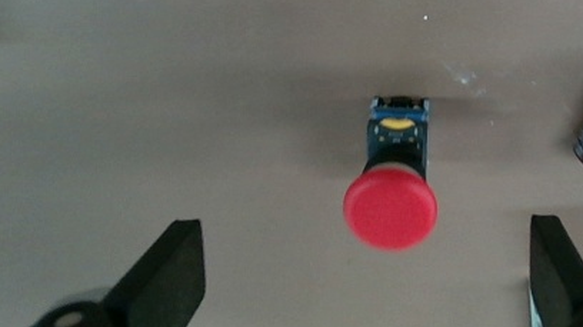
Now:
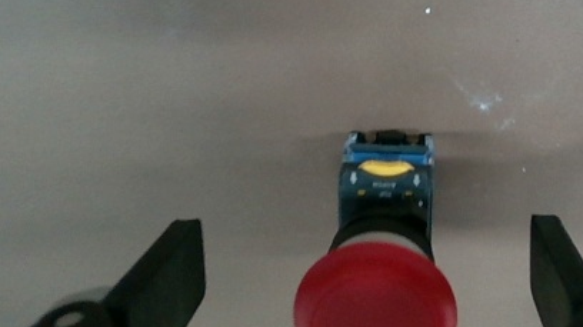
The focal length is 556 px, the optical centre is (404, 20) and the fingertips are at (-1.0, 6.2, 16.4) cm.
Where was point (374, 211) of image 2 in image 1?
[389, 151]
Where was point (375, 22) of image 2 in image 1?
[390, 24]
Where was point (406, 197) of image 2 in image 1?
[409, 142]
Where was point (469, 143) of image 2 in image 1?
[454, 105]
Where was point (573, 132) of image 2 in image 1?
[525, 98]
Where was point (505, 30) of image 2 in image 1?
[478, 31]
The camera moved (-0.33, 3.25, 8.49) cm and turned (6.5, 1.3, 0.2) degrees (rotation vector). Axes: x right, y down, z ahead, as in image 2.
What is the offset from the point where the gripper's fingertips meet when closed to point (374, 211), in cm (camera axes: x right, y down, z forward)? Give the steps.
Same point in image 1: (389, 151)
Lens distortion: small
Corrected for the turn = (389, 151) rotated by (-6.5, -1.3, -0.2) degrees = (376, 220)
Disparity in y = 220 - 211 = 9 px, too small to triangulate
Depth ~ 15.6 cm
Right of the camera = (x - centre x) * depth / focal length = (374 - 404) * 15.6 / 556 = -0.8 cm
Down from the camera = (y - centre y) * depth / focal length = (211 - 20) * 15.6 / 556 = 5.4 cm
From the fingertips = (right, down, depth) - fingertips = (-0.8, 5.4, 15.6) - (-1.0, 6.2, 16.4) = (0.2, -0.8, -0.8) cm
If I closed now, would that point be between the fingertips? yes
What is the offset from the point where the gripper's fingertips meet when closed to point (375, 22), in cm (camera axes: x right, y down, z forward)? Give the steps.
Same point in image 1: (390, 24)
Lens distortion: small
Corrected for the turn = (390, 24) rotated by (-6.5, -1.3, -0.2) degrees = (377, 88)
Disparity in y = 88 - 22 = 66 px
Pixels from centre = 88 - 20 = 68 px
Depth = (focal length * move down - pixels from centre * move ahead) / disparity = (556 * 3.25 - 68 * 8.49) / 66 = (1807 - 577.32) / 66 = 1229.68 / 66 = 18.6 cm
Right of the camera = (x - centre x) * depth / focal length = (375 - 404) * 18.6 / 556 = -1.0 cm
Down from the camera = (y - centre y) * depth / focal length = (22 - 20) * 18.6 / 556 = 0.1 cm
From the fingertips = (right, down, depth) - fingertips = (-1.0, 0.1, 18.6) - (-1.0, 6.2, 16.4) = (0.0, -6.1, 2.2) cm
If I closed now, would that point be between the fingertips? no
